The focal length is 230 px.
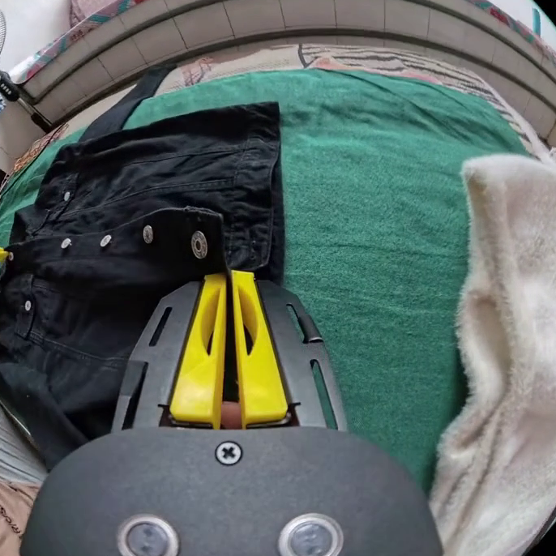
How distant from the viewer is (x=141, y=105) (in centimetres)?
43.1

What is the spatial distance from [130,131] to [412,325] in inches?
23.15

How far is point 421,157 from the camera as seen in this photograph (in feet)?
0.95

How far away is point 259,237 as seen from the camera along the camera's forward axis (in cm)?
25.4

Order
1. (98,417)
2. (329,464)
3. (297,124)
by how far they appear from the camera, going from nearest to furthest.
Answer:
(329,464) < (98,417) < (297,124)

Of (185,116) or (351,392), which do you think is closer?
(351,392)

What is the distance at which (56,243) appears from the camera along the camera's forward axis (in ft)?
0.94

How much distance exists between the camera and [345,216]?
0.27 m

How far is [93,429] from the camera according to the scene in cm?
19.9

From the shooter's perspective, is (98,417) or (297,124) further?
(297,124)

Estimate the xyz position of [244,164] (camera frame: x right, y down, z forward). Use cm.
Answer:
(-4.2, -15.7, 29.1)

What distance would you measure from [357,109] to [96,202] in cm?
51.3

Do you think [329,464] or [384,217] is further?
[384,217]

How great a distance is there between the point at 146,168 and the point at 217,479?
1.373 feet

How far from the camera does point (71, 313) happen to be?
25.5 cm

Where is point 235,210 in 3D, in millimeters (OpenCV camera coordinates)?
(-50, -83, 267)

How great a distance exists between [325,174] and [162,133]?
0.32 m

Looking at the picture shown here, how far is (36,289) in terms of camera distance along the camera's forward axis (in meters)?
0.28

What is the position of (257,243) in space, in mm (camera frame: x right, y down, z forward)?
(-23, -39, 251)

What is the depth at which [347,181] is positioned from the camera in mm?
288

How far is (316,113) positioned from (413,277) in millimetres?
310

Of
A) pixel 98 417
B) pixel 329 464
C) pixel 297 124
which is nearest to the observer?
pixel 329 464

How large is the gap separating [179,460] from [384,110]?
0.50 metres
